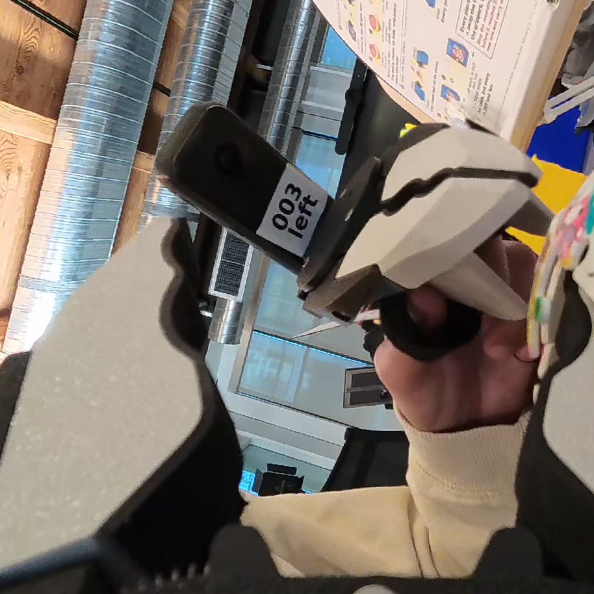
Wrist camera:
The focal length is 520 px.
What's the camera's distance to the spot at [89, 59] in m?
2.913 meters
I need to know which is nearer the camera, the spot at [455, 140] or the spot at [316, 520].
The spot at [455, 140]
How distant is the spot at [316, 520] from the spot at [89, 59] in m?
3.066 meters
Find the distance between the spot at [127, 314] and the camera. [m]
0.098 meters
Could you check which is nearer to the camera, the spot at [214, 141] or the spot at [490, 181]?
The spot at [490, 181]
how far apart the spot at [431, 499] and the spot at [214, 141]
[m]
0.233 meters
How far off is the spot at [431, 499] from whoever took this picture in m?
0.310 meters
